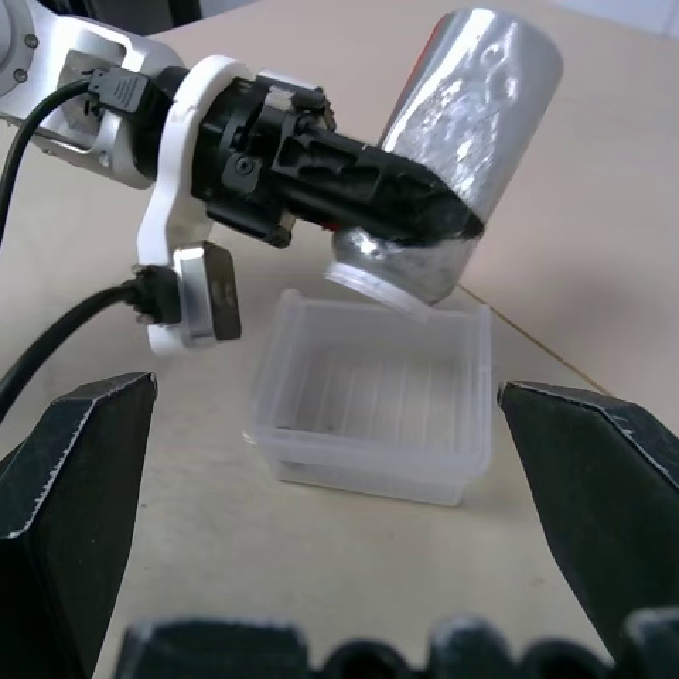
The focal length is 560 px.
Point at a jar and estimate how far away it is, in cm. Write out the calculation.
Pixel: (461, 112)
Edges: (385, 128), (505, 188)
Size in the image = sqrt((505 - 385)^2 + (188 - 128)^2) = 134 px
Actual size ≈ 4.9 cm
Distance = focal length * actual size / size in the image = 560 * 4.9 / 134 = 20.5 cm
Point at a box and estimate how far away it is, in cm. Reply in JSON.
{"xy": [376, 402], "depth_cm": 27.9}
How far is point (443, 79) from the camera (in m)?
0.198
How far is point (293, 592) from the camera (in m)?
0.223
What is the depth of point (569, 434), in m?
0.081
